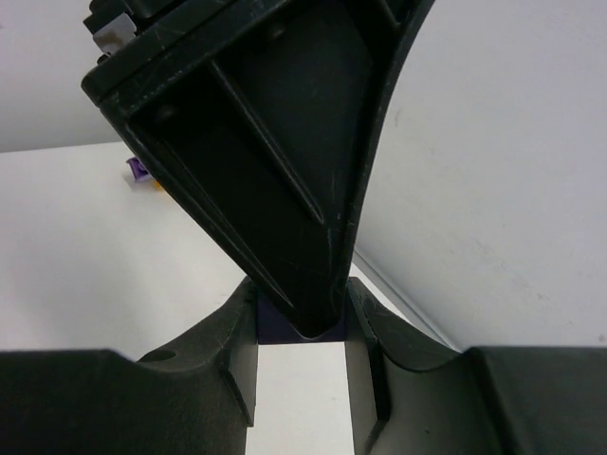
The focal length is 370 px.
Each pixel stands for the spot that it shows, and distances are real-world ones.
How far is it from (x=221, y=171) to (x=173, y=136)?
0.01 meters

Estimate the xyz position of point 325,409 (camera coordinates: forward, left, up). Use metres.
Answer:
(0.407, -0.019, -0.197)

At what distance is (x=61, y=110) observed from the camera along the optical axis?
23.96 inches

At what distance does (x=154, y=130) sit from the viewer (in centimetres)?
8.4

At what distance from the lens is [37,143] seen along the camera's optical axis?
2.024 ft

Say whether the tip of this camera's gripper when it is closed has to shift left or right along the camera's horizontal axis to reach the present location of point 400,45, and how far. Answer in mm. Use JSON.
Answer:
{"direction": "right", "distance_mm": 23}

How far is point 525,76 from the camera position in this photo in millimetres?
435

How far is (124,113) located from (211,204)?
0.03 m

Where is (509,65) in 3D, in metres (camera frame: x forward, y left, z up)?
(0.444, -0.243, 0.198)

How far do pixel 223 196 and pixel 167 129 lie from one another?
20mm

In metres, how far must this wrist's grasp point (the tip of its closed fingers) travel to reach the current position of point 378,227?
0.51

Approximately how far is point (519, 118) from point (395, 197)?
0.21m

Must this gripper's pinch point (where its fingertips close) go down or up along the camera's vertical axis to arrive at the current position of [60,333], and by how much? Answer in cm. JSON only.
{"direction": "down", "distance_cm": 8.1}

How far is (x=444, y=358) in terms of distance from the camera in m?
0.07

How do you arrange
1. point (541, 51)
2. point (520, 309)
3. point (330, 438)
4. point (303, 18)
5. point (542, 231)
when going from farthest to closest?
point (520, 309) > point (542, 231) > point (541, 51) > point (330, 438) > point (303, 18)

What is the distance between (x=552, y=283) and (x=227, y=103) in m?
0.51

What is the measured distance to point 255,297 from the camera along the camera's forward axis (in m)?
0.12

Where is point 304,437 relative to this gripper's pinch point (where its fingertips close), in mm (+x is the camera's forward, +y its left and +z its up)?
(229, 1, -189)

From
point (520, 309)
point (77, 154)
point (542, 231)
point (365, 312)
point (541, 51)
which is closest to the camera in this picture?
point (365, 312)

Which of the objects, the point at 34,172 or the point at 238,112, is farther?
the point at 34,172

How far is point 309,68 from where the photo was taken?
88mm

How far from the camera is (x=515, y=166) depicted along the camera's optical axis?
1.531ft

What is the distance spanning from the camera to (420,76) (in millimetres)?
525

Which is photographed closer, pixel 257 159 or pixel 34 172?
pixel 257 159

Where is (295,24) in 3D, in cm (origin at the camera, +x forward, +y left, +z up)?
(8.4, 0.3, 4.7)

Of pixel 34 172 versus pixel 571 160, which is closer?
pixel 571 160

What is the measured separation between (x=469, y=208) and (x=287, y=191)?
481 millimetres
